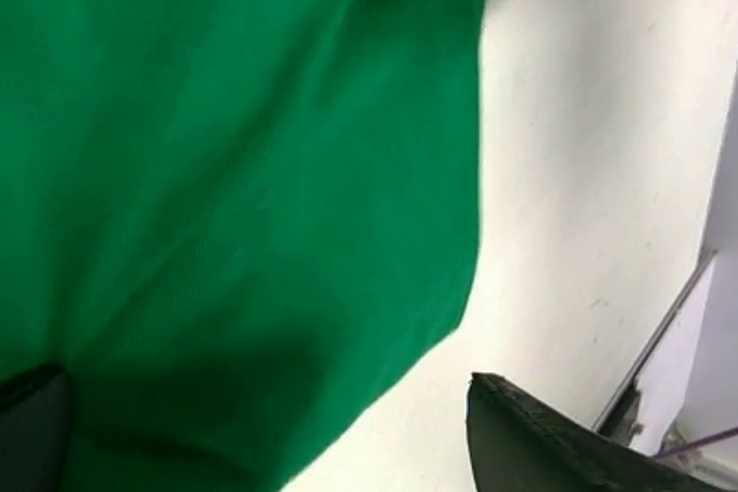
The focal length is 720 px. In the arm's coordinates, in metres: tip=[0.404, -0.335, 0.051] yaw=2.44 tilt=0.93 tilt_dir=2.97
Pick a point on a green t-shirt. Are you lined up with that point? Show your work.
Green t-shirt: pixel (118, 134)
Going straight down, the gripper lands at: (201, 356)
Gap right in the picture ~ -0.013 m
Gap up in the picture ~ 0.052 m
Picture right, in the arm's axes = (cos(yaw), sin(yaw)) = (cos(2.44), sin(2.44)) = (-0.764, 0.645)
Picture up, in the arm's axes = (-sin(yaw), cos(yaw)) = (-0.645, -0.764)
Move = gap right * picture right + gap up * picture up = -0.013 * (-0.764, 0.645) + 0.052 * (-0.645, -0.764) = (-0.024, -0.048) m
New position = tip + move = (0.404, -0.335) + (-0.024, -0.048) = (0.380, -0.383) m
Length of the move = sqrt((-0.024)**2 + (-0.048)**2) = 0.054 m
Lined up (within 0.02 m)? 0.054 >= 0.02, so no
